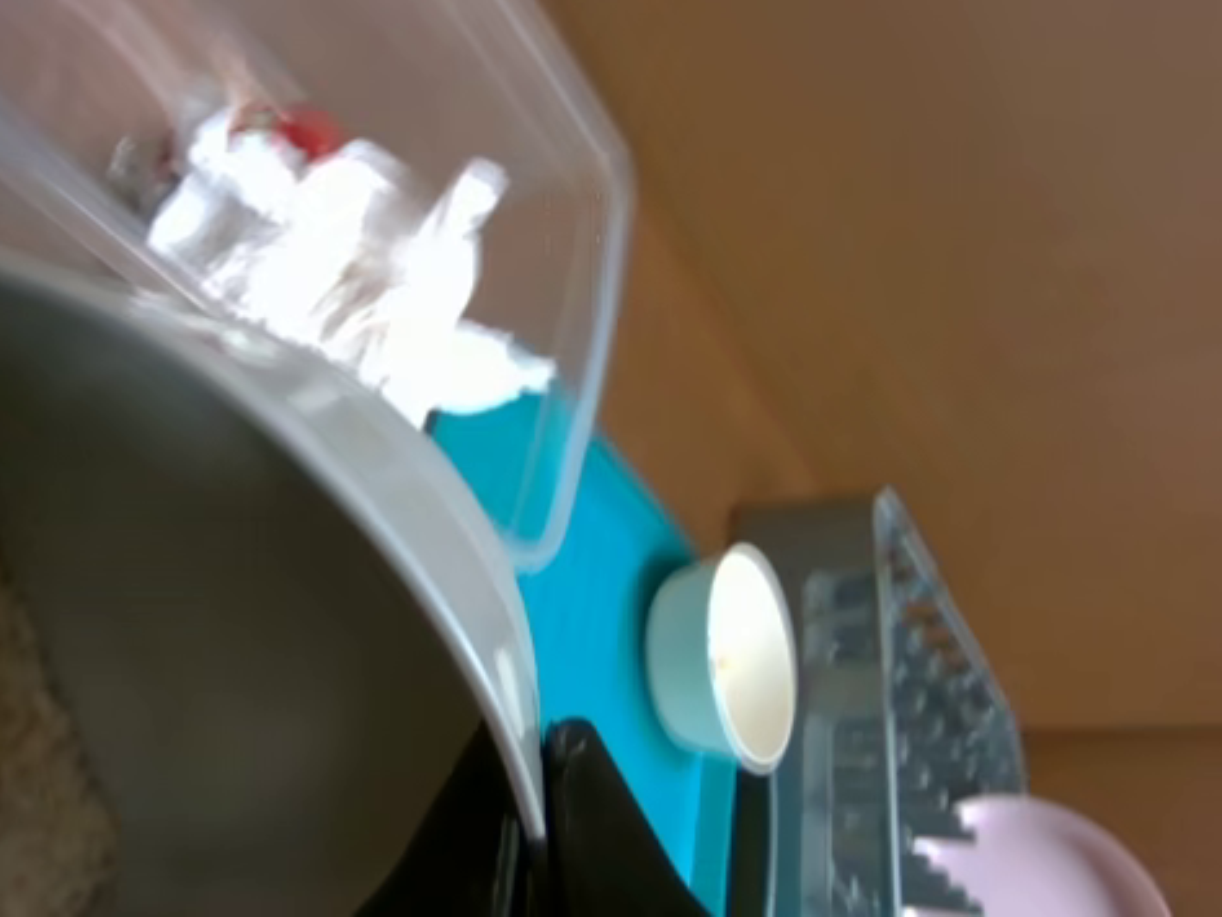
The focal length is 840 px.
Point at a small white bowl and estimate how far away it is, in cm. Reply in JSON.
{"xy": [737, 649], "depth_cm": 51.8}
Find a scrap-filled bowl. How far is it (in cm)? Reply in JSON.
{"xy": [257, 564], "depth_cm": 12.1}
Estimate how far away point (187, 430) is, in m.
0.110
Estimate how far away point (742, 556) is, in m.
0.480
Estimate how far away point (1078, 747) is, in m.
1.103
